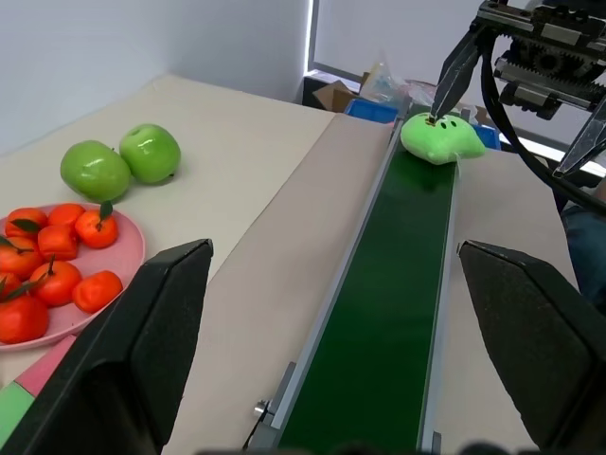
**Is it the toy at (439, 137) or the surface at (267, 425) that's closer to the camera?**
The surface at (267, 425).

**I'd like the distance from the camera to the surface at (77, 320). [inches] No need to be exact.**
~13 in.

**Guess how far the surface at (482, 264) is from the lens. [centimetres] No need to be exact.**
~9 cm.

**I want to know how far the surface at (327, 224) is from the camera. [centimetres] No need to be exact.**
~47 cm.

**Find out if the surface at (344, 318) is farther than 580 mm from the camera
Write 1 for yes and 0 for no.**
0

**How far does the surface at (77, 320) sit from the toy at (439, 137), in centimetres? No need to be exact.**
~43 cm.

